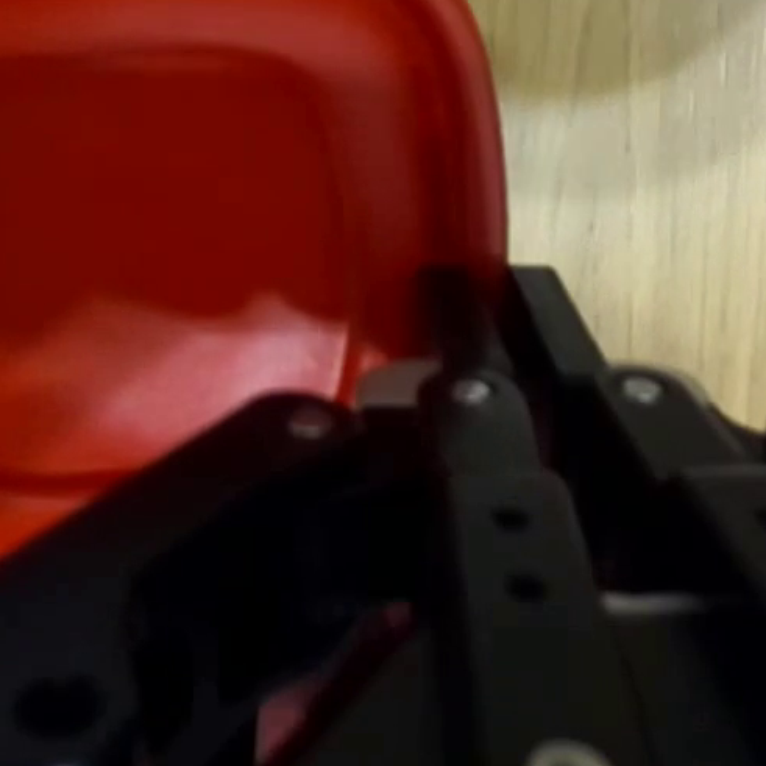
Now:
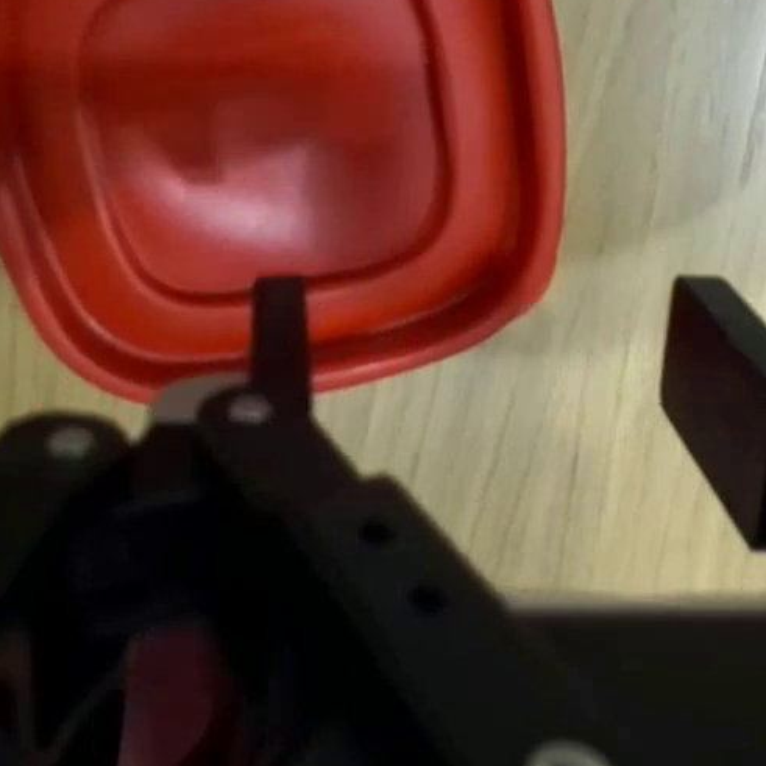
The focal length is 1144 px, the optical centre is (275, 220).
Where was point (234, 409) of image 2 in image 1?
on the gripper
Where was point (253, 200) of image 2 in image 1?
hidden
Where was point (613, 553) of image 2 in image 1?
hidden
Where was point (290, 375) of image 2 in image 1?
on the gripper
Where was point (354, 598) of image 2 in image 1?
on the gripper
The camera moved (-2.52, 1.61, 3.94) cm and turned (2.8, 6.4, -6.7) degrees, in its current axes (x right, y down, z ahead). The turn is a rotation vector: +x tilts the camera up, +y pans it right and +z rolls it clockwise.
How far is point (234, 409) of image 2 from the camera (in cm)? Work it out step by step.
In image 1: it moves with the camera, so can't triangulate
Depth ≈ 12.4 cm
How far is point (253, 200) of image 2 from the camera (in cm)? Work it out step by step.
In image 1: hidden, so can't triangulate
Depth ≈ 21.9 cm
